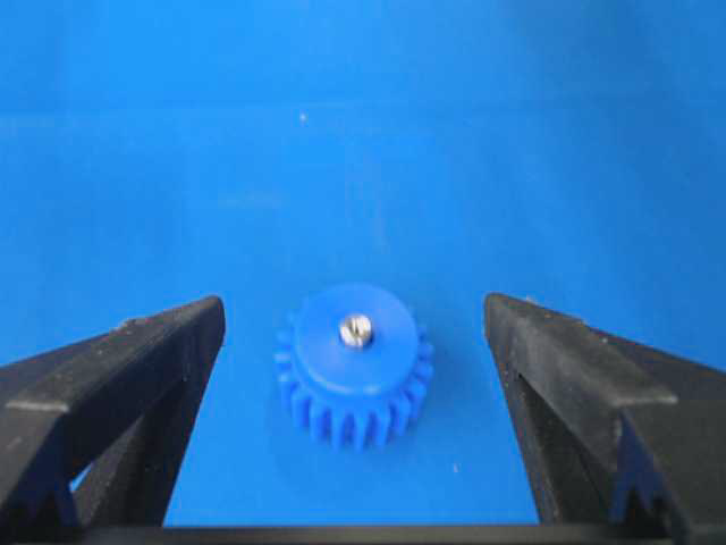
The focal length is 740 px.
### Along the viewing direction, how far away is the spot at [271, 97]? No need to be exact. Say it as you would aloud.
Forty centimetres.

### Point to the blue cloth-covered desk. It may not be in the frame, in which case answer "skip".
[363, 136]

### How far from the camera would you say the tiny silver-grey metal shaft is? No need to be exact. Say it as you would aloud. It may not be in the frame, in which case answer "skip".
Twenty-eight centimetres.

